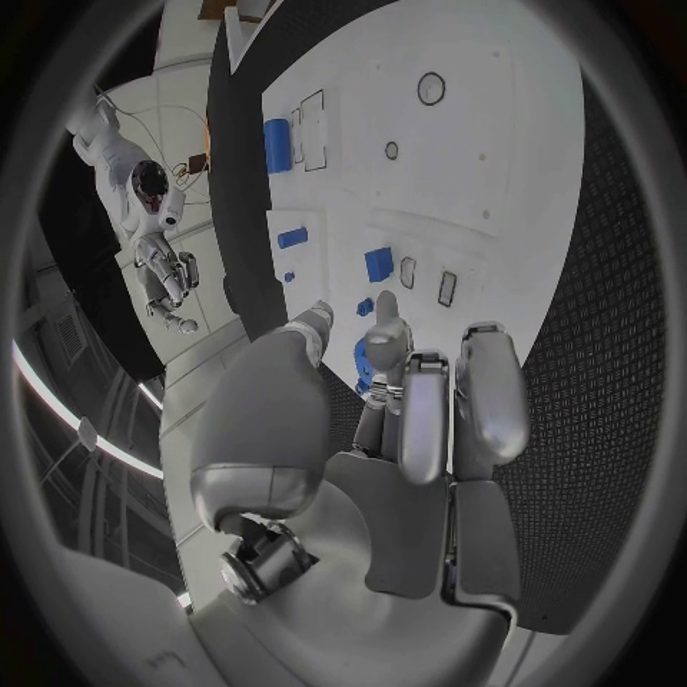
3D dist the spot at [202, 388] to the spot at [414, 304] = 2.08 m
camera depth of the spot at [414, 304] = 0.16 m
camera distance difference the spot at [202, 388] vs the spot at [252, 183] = 1.25 m
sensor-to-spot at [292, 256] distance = 0.27 m
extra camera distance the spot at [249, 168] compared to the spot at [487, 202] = 0.22 m
